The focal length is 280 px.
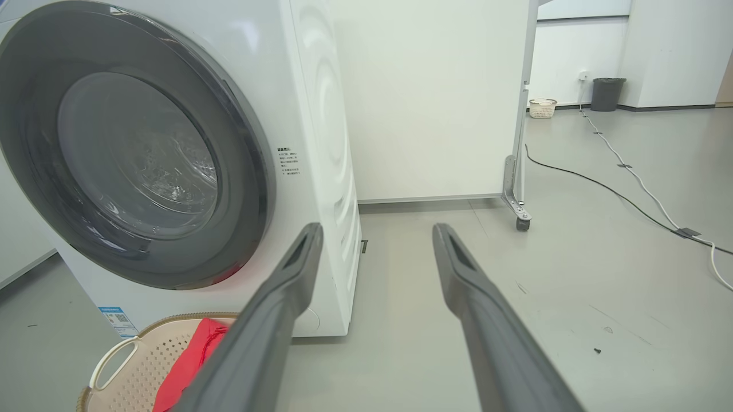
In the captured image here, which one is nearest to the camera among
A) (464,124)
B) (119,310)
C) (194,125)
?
(194,125)

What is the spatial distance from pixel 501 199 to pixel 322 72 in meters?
0.884

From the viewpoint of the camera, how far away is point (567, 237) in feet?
3.023

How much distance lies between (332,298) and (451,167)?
0.736 m

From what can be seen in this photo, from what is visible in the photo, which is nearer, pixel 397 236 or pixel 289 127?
pixel 289 127

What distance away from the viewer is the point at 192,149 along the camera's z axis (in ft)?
1.556

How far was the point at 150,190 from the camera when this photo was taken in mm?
538

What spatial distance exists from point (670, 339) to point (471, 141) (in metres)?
0.770

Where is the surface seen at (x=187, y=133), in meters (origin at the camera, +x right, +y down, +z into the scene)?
(-0.289, -0.153, 0.455)

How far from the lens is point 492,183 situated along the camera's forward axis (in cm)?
109.6

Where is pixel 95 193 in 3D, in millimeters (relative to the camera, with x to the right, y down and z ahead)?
(-499, -62, 506)

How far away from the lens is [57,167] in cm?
47.9

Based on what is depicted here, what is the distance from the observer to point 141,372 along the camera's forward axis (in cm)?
54.8

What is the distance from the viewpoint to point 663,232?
869 millimetres

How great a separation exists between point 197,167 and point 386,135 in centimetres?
70.3

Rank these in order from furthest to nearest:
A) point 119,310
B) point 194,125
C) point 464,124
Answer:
1. point 464,124
2. point 119,310
3. point 194,125

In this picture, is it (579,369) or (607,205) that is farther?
(607,205)

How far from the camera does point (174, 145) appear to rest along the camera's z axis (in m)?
0.478

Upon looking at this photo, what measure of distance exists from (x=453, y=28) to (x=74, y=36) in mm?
902

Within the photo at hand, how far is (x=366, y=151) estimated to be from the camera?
1.075 metres

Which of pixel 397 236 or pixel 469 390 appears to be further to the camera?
pixel 397 236

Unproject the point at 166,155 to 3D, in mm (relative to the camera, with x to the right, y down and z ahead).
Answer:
(-353, -127, 495)

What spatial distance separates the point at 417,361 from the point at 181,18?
0.721 metres
